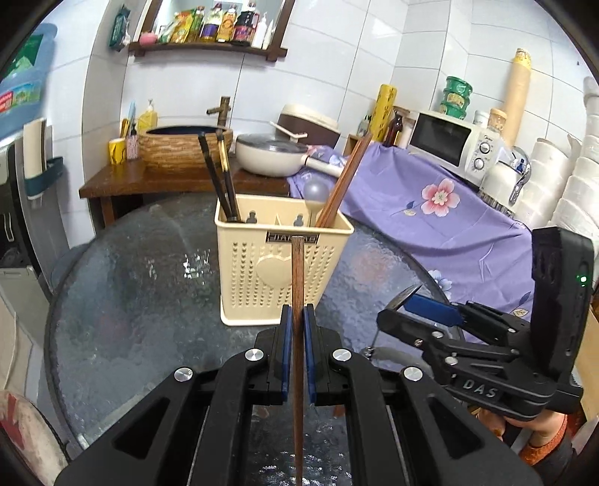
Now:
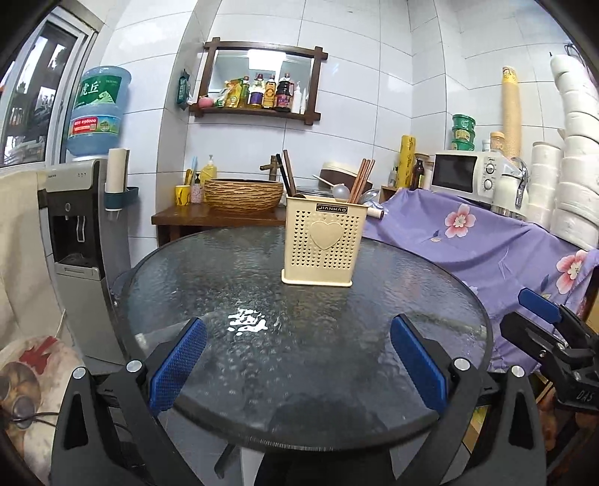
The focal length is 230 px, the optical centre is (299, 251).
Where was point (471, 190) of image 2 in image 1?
[457, 163]
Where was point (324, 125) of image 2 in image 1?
[290, 62]
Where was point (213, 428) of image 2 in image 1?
out of view
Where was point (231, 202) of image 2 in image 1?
[168, 161]
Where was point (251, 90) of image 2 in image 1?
[205, 21]
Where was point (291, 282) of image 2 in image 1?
[233, 324]
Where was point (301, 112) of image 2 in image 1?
[264, 47]
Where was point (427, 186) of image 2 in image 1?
[404, 144]
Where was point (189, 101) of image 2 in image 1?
[125, 41]
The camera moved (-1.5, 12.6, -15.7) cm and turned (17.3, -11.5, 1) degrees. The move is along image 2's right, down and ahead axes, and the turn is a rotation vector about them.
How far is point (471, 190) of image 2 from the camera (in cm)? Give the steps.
In image 1: (457, 163)
Lens distortion: too large to triangulate
Depth by eye: about 82.5 cm
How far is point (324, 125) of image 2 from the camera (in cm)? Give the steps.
In image 1: (290, 62)
Lens distortion: too large to triangulate
Depth by eye: about 127.4 cm
